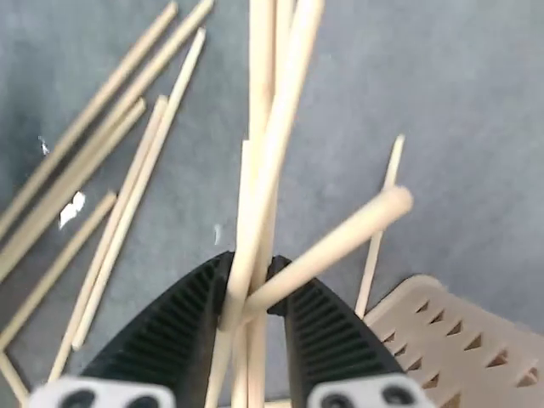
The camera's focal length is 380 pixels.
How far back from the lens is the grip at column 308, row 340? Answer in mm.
95 mm.
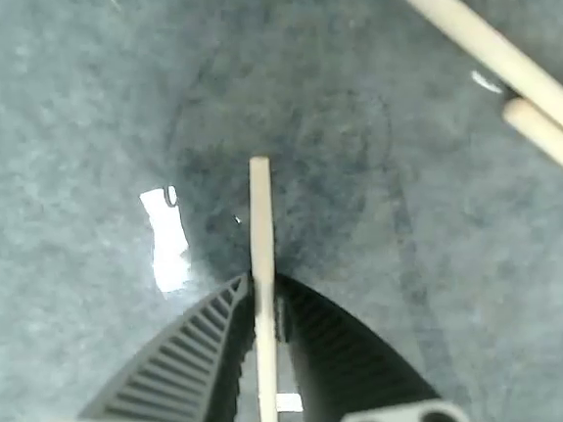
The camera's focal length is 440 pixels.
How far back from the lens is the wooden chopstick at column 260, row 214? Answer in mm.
109 mm.
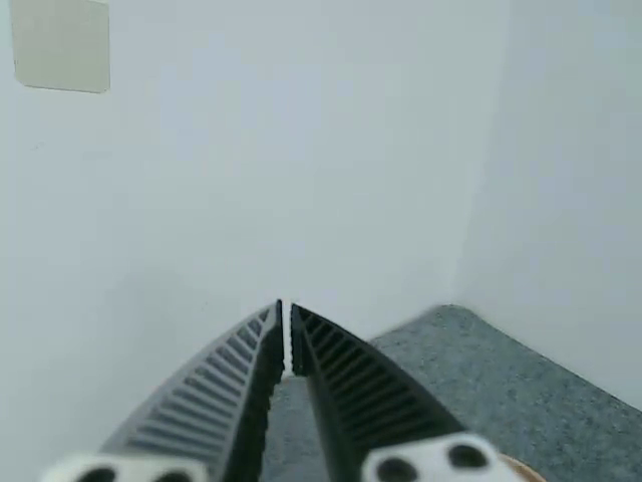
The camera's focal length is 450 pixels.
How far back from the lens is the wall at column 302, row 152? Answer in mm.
453 mm.
